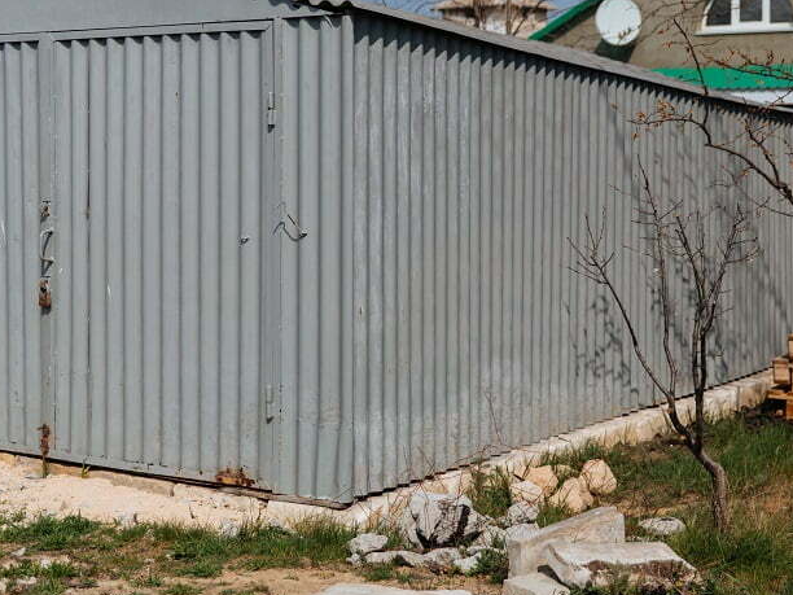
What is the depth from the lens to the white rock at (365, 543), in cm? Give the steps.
Opposite edges: (347, 547), (388, 538)
Actual span across the view ≈ 20.6 cm
Apparent span = √((388 - 347)² + (547 - 538)²) = 42 px
Focal length ≈ 1250 px
Distance = focal length · actual span / apparent span = 1250 · 20.6 / 42 = 613.1 cm
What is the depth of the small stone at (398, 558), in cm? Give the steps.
Opposite edges: (365, 556), (425, 560)
Actual span across the view ≈ 28.5 cm
Apparent span = √((425 - 365)² + (560 - 556)²) = 60 px
Distance = focal length · actual span / apparent span = 1250 · 28.5 / 60 = 593.8 cm
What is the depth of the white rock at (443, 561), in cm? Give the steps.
Opposite edges: (423, 557), (463, 556)
Actual span across the view ≈ 18.7 cm
Apparent span = √((463 - 423)² + (557 - 556)²) = 40 px
Distance = focal length · actual span / apparent span = 1250 · 18.7 / 40 = 584.4 cm
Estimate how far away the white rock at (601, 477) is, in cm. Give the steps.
Opposite edges: (579, 477), (616, 477)
Actual span across the view ≈ 22.0 cm
Apparent span = 616 - 579 = 37 px
Distance = focal length · actual span / apparent span = 1250 · 22.0 / 37 = 743.2 cm
